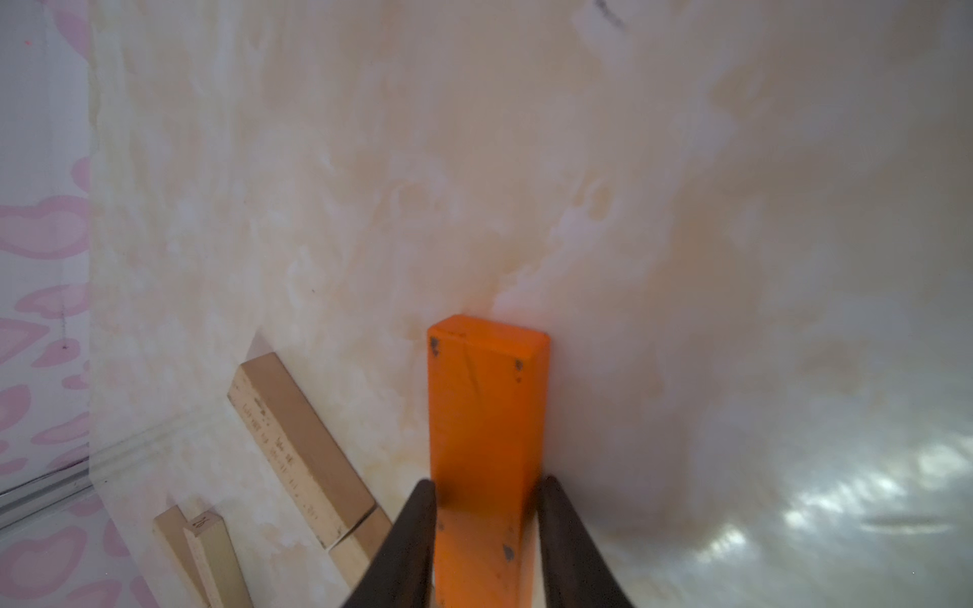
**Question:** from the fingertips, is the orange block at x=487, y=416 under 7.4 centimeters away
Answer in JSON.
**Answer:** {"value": true}

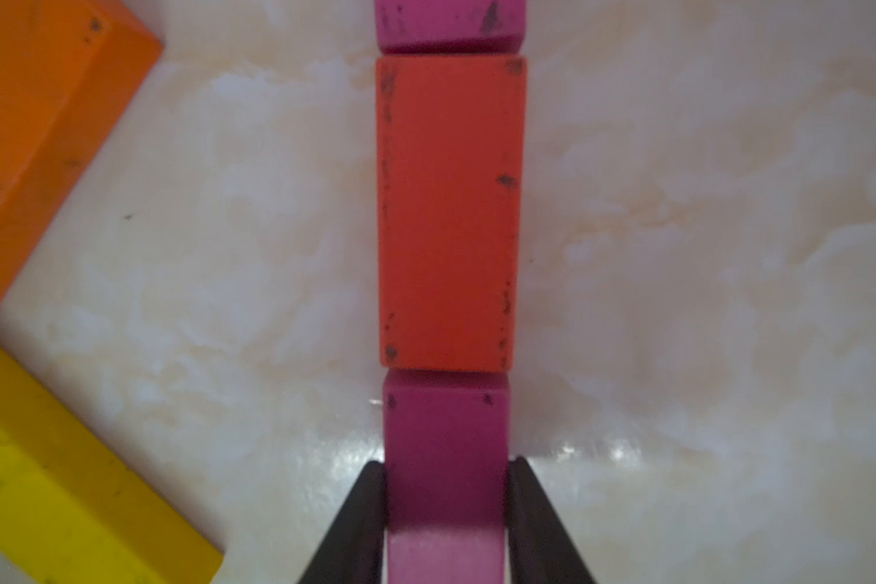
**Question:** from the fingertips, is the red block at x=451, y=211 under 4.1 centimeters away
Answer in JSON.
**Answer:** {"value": false}

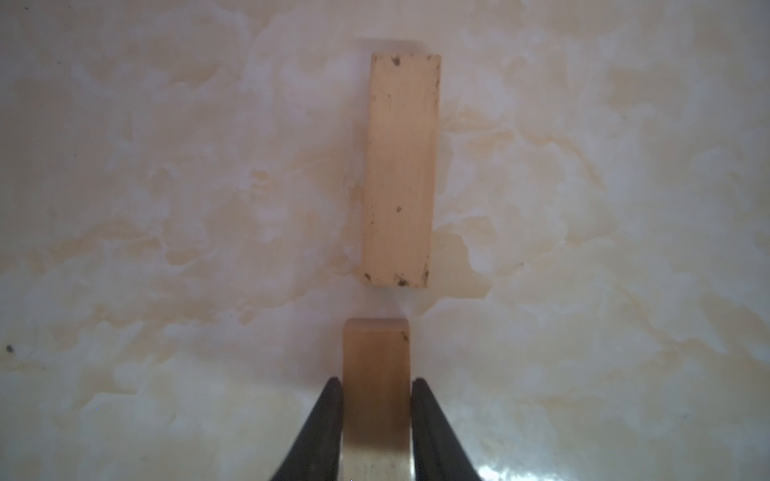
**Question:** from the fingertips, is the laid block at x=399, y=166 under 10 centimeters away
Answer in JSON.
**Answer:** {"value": true}

